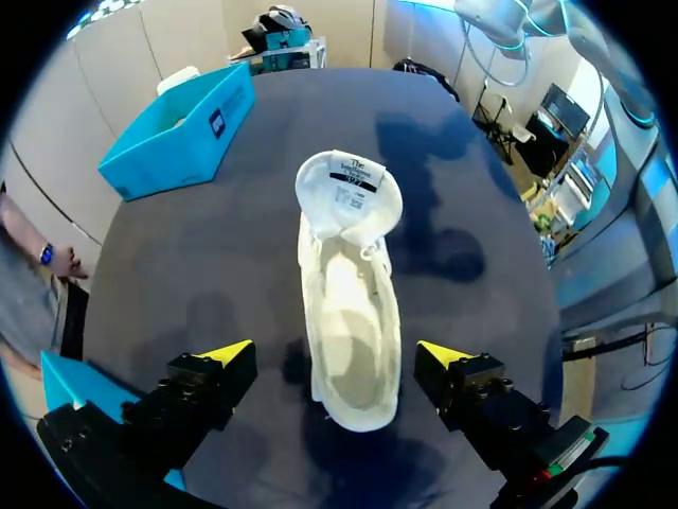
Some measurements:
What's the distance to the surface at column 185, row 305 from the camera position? Its depth is about 267 mm.
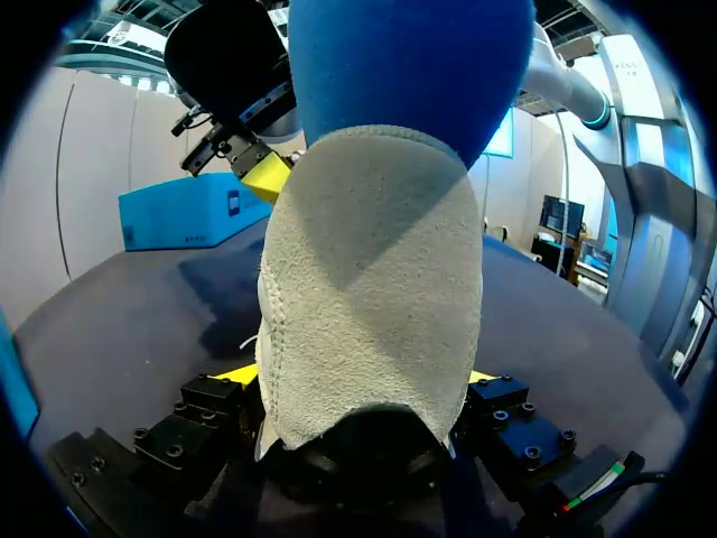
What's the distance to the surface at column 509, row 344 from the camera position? Its depth is about 167 mm.
